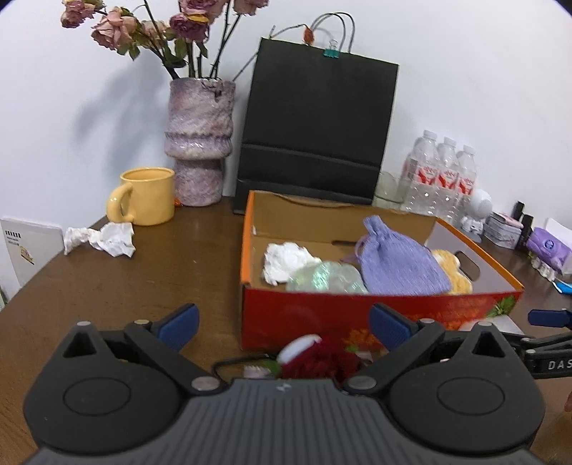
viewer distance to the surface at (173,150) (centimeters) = 42.7
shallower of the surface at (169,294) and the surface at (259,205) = surface at (169,294)
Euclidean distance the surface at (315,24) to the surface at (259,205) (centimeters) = 42.0
